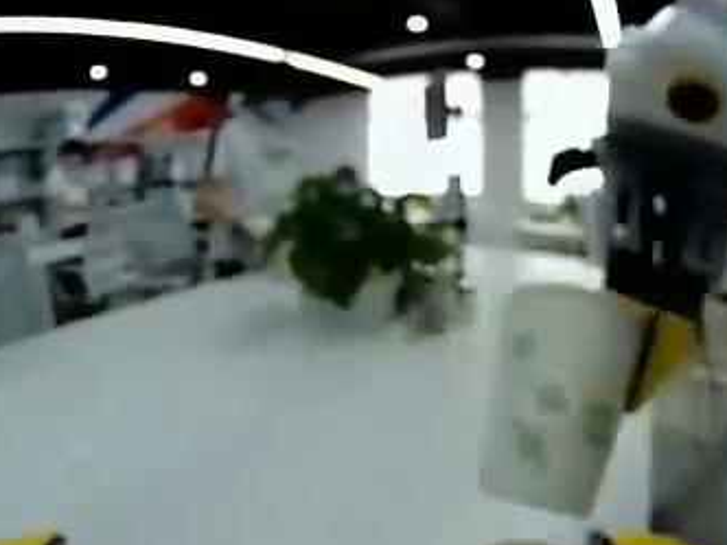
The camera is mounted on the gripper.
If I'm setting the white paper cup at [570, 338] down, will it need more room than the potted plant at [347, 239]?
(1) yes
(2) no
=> 2
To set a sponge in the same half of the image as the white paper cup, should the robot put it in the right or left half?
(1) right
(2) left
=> 1
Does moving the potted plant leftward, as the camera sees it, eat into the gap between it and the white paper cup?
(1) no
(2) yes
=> 1
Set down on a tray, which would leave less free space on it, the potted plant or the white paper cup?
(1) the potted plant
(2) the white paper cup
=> 1
